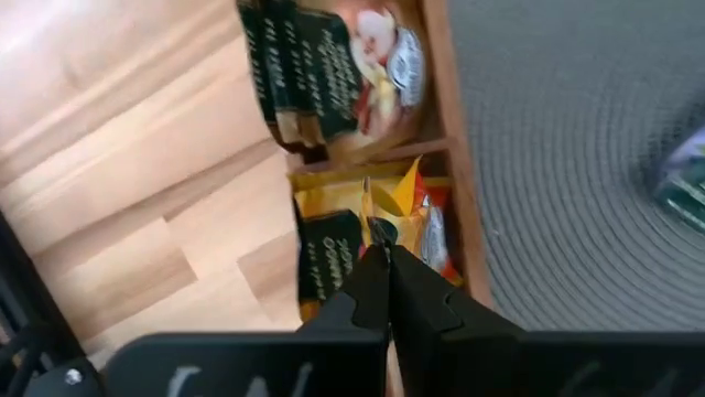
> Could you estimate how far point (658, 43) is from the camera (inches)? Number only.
7.0
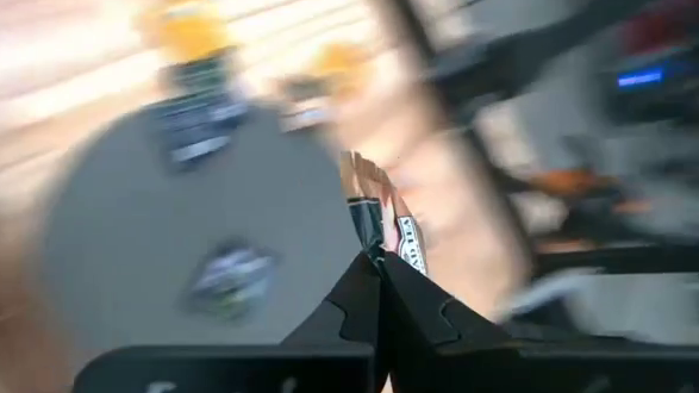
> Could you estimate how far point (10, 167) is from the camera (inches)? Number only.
11.9
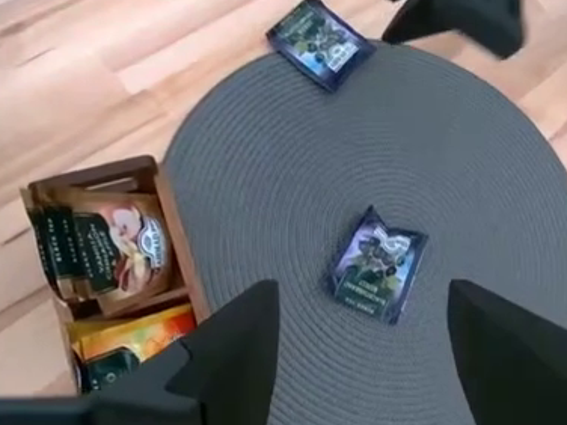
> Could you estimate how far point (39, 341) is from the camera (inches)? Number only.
12.5
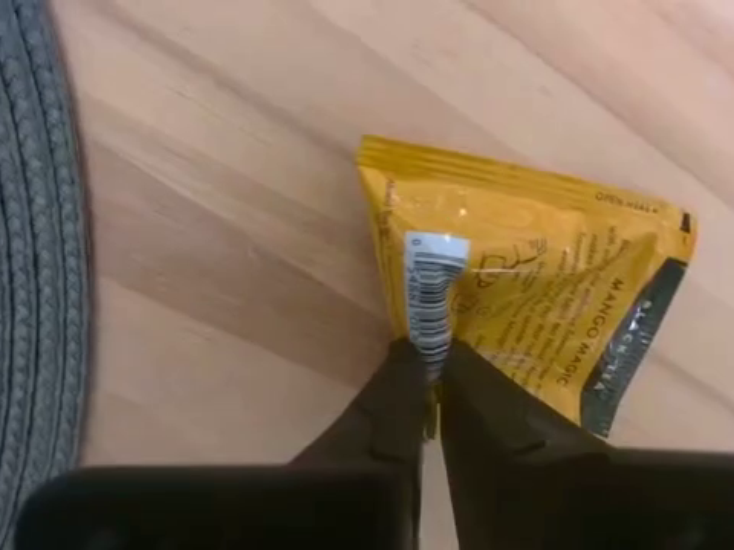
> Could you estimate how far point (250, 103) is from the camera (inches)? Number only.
3.8
